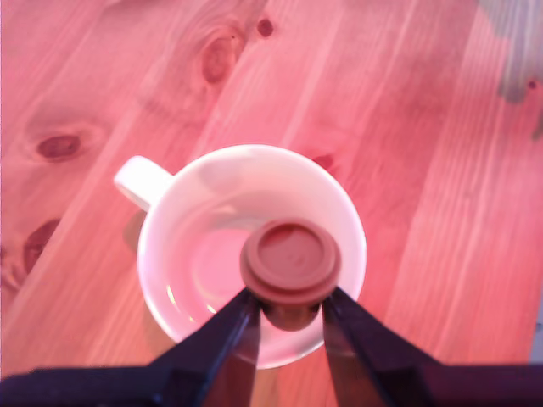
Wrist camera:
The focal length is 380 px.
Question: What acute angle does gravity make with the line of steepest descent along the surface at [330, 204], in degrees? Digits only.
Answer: 22

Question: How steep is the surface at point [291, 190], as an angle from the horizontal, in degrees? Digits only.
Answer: 78

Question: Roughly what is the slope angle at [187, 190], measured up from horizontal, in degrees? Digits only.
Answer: 71

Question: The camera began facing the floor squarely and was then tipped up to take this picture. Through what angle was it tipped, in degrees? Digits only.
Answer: 16

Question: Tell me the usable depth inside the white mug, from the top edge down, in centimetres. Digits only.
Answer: 7.3

